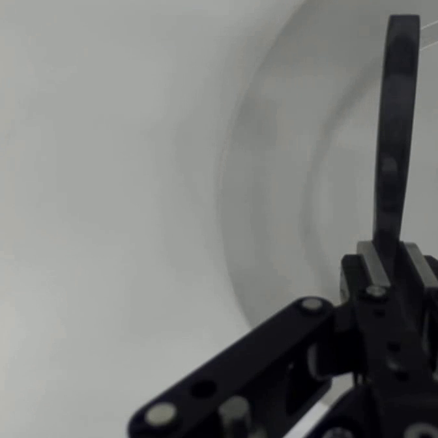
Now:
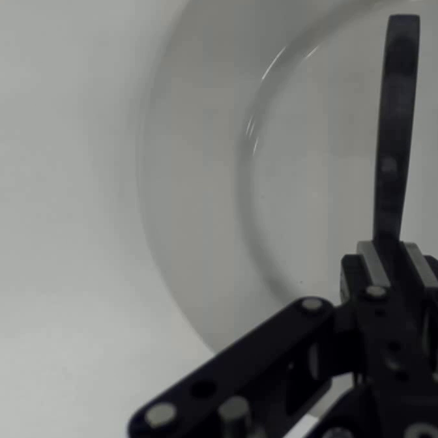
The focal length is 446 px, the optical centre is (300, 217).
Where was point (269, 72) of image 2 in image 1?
[366, 61]
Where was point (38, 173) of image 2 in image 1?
[104, 104]
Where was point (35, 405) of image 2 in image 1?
[15, 351]
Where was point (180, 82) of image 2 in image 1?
[285, 48]
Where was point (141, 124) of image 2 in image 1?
[227, 81]
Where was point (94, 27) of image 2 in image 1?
out of view
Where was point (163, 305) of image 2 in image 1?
[191, 267]
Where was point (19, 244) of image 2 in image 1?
[58, 173]
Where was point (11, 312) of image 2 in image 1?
[23, 243]
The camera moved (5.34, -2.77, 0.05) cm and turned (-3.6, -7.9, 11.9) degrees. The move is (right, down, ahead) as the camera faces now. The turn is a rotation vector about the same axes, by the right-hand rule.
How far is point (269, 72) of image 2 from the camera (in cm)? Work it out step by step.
Same point in image 1: (366, 61)
Lens distortion: small
Corrected for the turn = (366, 61) rotated by (3.6, 7.9, -11.9) degrees = (394, 7)
Shift in x = 394 - 269 = 125 px
Pixels from centre = 394 - 300 = 94 px
Depth = (focal length * move right - pixels from centre * move ahead) / shift = (446 * 5.34 - 94 * 0.05) / 125 = (2381.64 - 4.7) / 125 = 2376.94 / 125 = 19.0 cm
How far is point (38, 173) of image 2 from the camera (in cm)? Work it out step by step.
Same point in image 1: (104, 104)
Lens distortion: small
Corrected for the turn = (104, 104) rotated by (3.6, 7.9, -11.9) degrees = (150, 116)
Shift in x = 150 - 38 = 112 px
Pixels from centre = 150 - 300 = -150 px
Depth = (focal length * move right - pixels from centre * move ahead) / shift = (446 * 5.34 - (-150) * 0.05) / 112 = (2381.64 - (-7.5)) / 112 = 2389.14 / 112 = 21.3 cm
